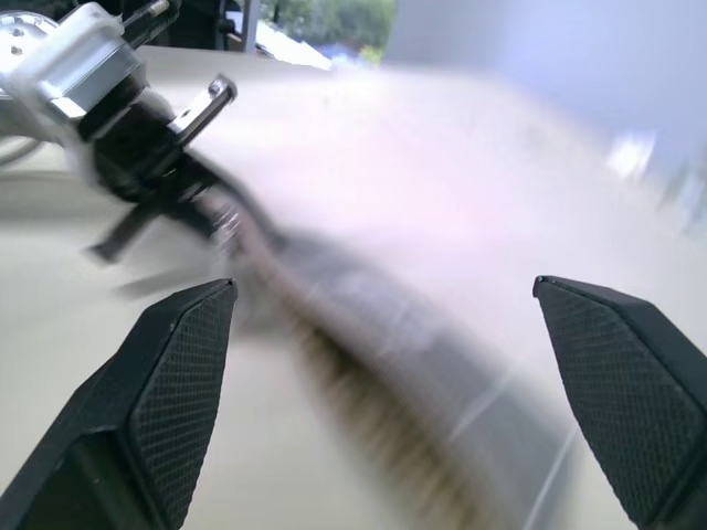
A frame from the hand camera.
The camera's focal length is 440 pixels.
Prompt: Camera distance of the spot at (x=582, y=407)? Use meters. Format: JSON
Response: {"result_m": 0.084}

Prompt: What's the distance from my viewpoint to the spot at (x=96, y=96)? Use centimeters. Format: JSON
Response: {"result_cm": 18.8}

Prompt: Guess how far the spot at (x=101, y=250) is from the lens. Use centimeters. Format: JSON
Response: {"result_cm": 23.5}

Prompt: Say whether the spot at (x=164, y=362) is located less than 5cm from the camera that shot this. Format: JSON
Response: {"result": false}

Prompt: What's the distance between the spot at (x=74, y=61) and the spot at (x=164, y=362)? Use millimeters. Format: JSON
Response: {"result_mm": 176}

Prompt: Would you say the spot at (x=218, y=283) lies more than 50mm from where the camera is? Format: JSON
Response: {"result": true}

